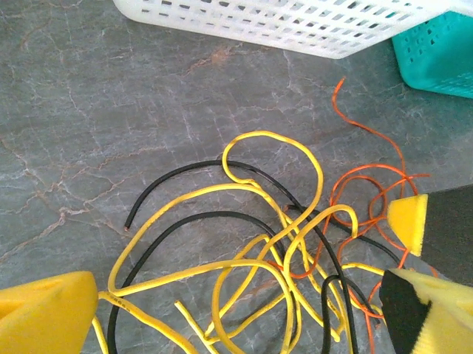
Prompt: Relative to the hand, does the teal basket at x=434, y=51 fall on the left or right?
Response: right

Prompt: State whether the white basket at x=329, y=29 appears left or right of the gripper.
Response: right

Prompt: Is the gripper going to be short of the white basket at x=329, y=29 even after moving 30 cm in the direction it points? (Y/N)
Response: N

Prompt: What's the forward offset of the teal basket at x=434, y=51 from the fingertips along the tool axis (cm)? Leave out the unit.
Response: 20.5

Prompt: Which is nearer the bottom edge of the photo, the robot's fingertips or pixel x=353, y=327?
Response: pixel x=353, y=327

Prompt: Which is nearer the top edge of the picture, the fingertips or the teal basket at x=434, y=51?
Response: the teal basket at x=434, y=51

